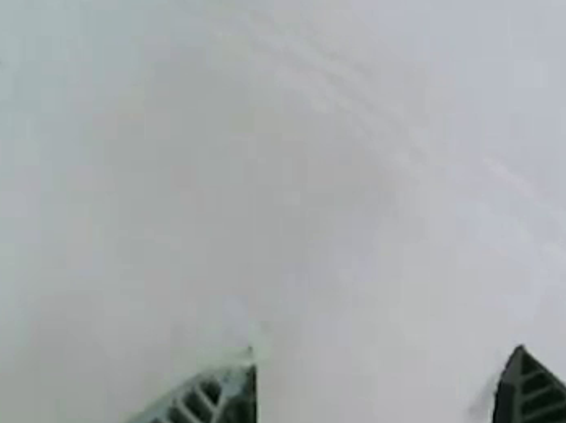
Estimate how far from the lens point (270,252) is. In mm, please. 200
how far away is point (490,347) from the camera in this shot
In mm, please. 181
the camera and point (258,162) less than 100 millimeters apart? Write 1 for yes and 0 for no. 0
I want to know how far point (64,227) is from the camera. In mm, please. 216
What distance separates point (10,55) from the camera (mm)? 231
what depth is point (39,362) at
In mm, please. 210
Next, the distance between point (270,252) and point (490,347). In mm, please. 63
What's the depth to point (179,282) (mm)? 203
